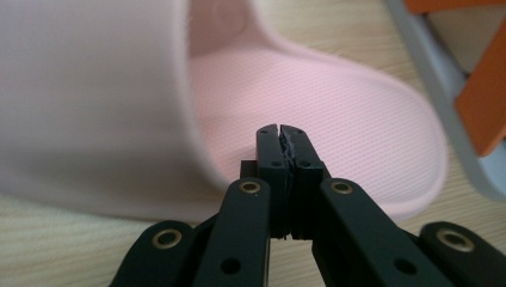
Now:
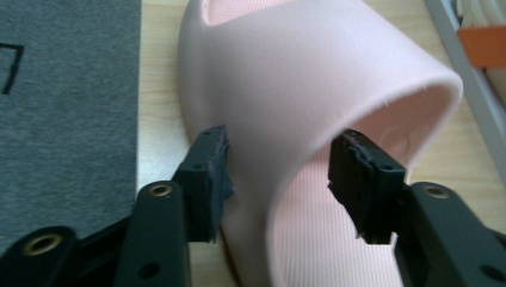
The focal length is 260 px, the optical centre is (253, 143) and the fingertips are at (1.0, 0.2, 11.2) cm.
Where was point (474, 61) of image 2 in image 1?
[412, 7]
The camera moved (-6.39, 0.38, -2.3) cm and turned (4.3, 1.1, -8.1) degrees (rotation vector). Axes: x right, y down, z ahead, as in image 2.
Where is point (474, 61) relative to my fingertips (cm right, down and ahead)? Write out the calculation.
Match in image 1: (412, 7)
Lens distortion: small
Corrected for the turn = (412, 7) rotated by (-4.3, -1.1, 8.1) degrees = (416, 54)
Disparity in x = 416 - 474 = -58 px
Pixels from centre = 416 - 253 = 163 px
Depth = (focal length * move right - pixels from centre * move ahead) / disparity = (260 * (-6.39) - 163 * (-2.3)) / (-58) = (-1661.4 - (-374.9)) / (-58) = -1286.5 / (-58) = 22.2 cm
Right of the camera ≈ 19.1 cm
Down from the camera ≈ -7.0 cm
Offset = (right, down, depth) - fingertips = (19.1, -7.0, 22.2) - (1.0, 0.2, 11.2) = (18.1, -7.2, 11.0) cm
Would the fingertips close on that exact spot? no
